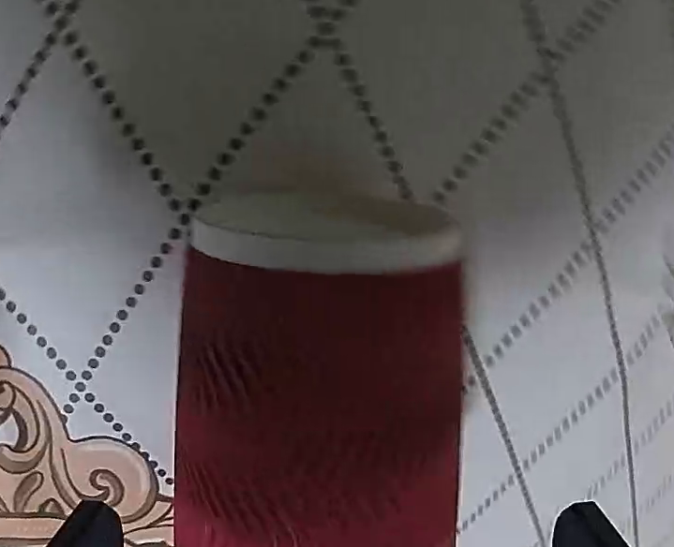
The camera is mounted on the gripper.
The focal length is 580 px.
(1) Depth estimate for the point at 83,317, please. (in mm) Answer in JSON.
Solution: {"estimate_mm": 167}
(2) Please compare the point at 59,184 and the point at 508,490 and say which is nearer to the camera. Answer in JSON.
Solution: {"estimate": "point at 59,184"}
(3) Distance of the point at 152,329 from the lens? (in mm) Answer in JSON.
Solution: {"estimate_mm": 175}
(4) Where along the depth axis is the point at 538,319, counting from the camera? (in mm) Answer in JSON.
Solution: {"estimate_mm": 211}
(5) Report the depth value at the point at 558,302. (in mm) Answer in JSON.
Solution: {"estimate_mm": 211}
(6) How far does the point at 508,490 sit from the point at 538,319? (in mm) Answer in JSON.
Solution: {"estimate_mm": 89}
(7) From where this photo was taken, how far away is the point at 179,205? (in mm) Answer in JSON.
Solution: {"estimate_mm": 163}
